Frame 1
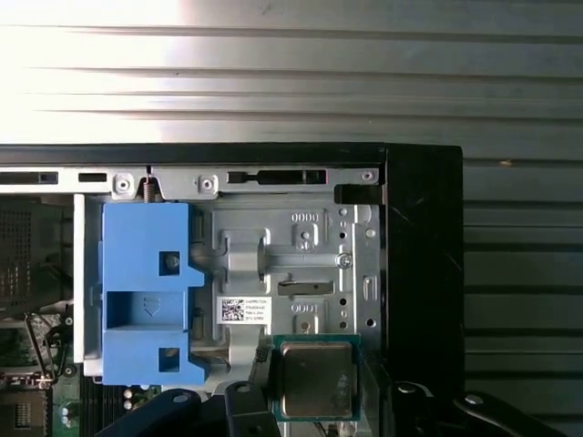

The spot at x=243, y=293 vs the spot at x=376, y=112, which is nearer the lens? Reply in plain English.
The closer one is the spot at x=243, y=293.
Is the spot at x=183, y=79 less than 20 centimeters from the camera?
No.
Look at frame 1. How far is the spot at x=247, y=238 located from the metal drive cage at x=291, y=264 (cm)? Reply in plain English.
Around 2.4 centimeters.
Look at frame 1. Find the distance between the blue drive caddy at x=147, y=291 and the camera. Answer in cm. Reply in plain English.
Estimated at 16.9 centimeters.
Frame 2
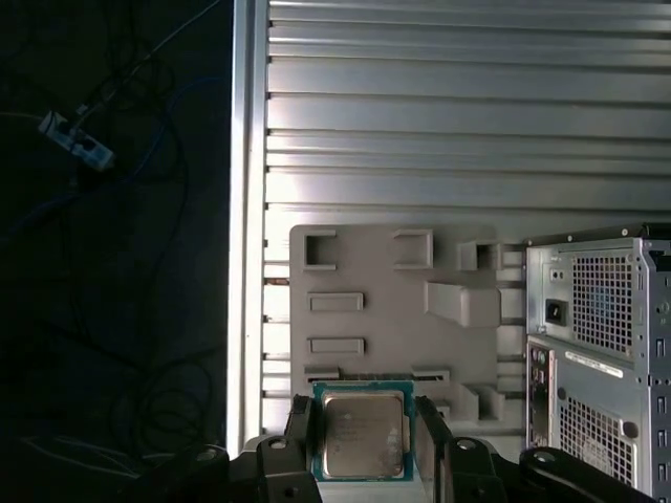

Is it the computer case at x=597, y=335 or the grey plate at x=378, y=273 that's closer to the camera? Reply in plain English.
The computer case is nearer.
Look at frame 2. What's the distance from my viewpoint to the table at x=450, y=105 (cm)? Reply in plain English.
That's 45.1 centimeters.
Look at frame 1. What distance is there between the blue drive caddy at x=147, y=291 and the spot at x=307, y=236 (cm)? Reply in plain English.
Around 8.0 centimeters.
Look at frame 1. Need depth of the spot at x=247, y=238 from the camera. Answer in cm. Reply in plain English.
Looks like 17.2 centimeters.
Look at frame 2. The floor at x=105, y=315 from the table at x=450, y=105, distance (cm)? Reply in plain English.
Close to 121.5 centimeters.
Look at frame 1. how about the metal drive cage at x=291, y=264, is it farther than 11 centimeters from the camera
Yes.
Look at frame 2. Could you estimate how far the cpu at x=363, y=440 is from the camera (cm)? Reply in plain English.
Depth: 14.8 centimeters.
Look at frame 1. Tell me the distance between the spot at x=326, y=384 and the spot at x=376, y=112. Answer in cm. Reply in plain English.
My estimate is 26.0 centimeters.
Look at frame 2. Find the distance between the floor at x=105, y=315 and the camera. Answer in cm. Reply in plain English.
I'd estimate 127.0 centimeters.
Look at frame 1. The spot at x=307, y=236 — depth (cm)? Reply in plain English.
Roughly 17.3 centimeters.
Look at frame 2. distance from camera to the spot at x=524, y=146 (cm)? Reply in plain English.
That's 45.1 centimeters.
